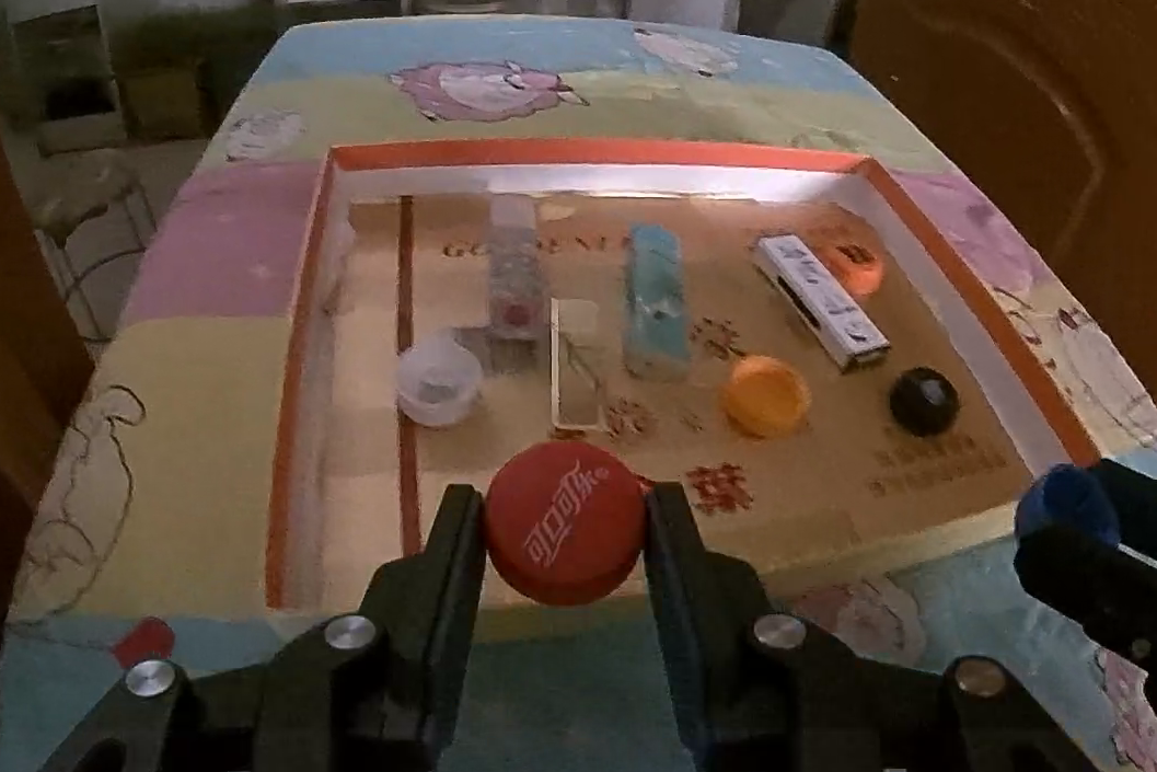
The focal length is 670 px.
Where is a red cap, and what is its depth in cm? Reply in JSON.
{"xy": [565, 515], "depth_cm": 11.4}
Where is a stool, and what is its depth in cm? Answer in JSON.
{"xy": [79, 189], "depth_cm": 97.5}
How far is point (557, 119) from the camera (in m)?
0.416
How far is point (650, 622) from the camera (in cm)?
18.7
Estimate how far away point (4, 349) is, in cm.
17.6
